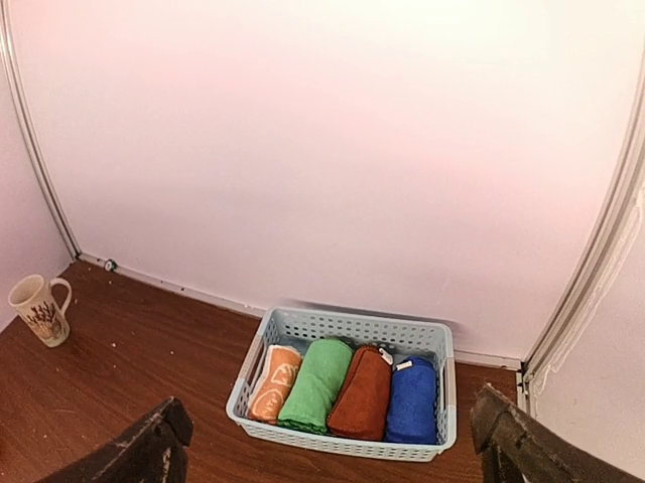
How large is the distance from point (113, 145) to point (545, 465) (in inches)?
29.02

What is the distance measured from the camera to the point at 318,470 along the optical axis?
15.58 inches

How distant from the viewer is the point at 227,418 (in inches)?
18.21

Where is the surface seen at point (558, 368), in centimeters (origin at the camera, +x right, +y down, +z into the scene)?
(37.4, 20.9, 43.8)

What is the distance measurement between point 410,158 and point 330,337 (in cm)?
31.9

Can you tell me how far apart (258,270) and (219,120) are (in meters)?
0.274

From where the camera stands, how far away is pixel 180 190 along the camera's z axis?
57.0 centimetres

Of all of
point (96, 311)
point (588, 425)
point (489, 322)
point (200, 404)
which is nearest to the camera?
point (588, 425)

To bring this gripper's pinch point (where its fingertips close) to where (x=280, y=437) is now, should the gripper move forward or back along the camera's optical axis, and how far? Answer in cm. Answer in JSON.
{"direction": "forward", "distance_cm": 31.1}

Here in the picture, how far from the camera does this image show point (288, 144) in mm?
459

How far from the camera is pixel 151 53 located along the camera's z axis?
0.438 m

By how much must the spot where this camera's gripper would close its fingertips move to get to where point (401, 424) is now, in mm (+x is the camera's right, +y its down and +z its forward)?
(96, 189, 306)

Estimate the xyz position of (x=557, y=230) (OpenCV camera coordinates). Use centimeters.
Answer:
(31.5, -1.2, 39.5)

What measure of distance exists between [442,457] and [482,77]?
499mm

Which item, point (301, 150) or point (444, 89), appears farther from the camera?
point (301, 150)

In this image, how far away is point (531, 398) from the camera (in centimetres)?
48.0

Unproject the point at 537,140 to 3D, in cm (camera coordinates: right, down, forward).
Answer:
(25.3, -11.9, 34.6)

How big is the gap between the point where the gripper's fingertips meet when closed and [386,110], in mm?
374

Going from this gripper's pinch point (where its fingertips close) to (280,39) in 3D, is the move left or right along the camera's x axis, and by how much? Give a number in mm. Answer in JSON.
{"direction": "left", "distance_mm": 61}

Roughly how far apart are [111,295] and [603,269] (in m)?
0.944

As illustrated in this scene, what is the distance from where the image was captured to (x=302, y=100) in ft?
1.369

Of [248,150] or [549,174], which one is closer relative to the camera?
[549,174]

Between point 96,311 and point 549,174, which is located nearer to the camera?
point 549,174

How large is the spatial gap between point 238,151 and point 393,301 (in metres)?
0.342

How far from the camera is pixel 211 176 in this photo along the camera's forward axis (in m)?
0.532

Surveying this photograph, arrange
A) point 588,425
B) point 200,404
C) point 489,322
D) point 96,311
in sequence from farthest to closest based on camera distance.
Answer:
point 96,311 > point 489,322 > point 200,404 > point 588,425

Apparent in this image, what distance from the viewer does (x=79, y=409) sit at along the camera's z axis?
0.440 meters
